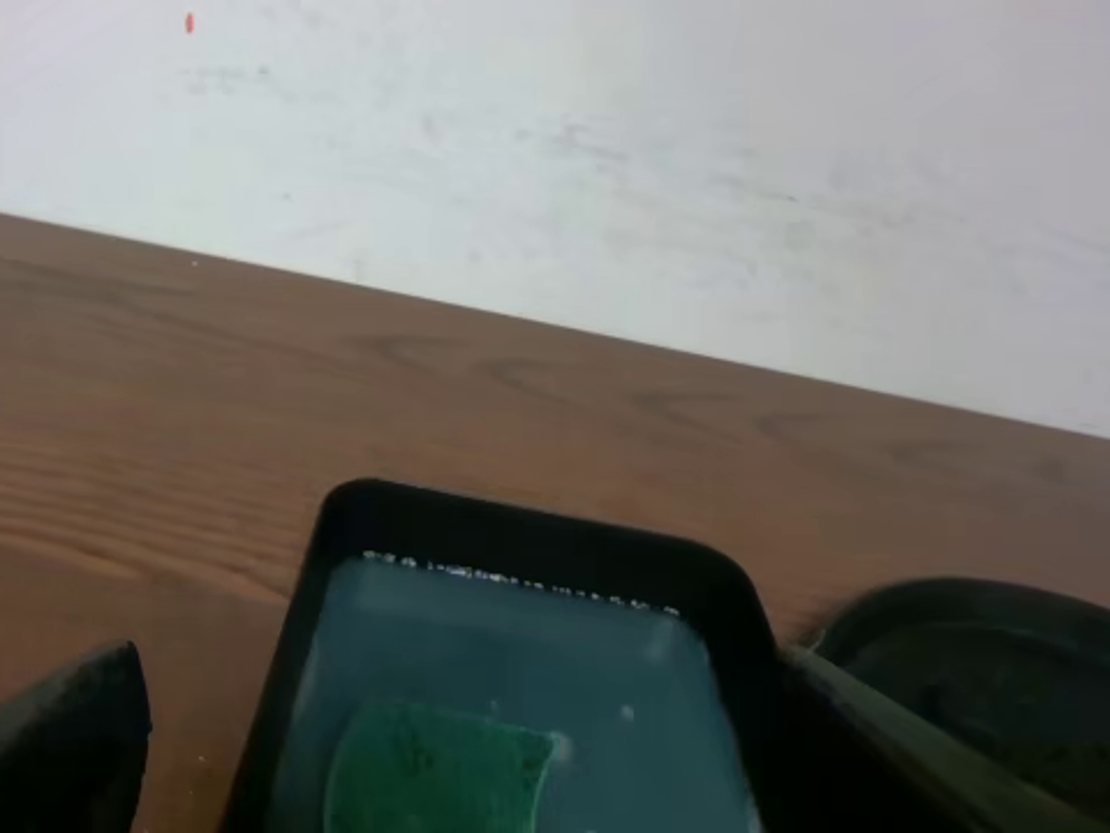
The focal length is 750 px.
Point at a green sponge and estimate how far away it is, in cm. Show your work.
Position in the image: (435, 771)
Edge pixels: (331, 768), (544, 768)
Apparent size = 544 - 331 = 213 px
Actual size: about 6.9 cm
Depth = focal length * actual size / apparent size = 750 * 6.9 / 213 = 24.3 cm
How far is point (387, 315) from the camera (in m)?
0.55
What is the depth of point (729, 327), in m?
0.62
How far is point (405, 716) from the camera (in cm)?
24.8
